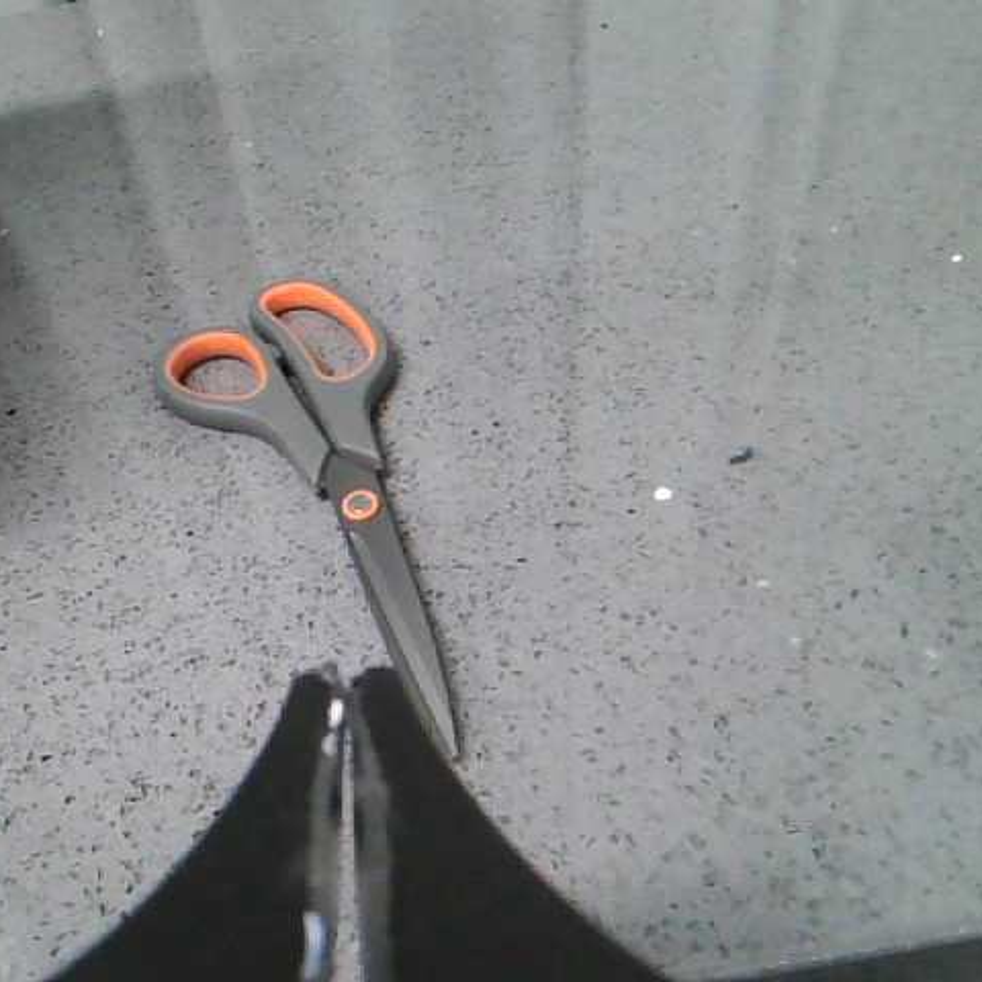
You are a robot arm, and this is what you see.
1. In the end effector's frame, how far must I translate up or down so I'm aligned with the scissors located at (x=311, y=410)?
0.026 meters down
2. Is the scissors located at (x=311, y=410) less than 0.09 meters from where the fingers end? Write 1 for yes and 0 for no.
0
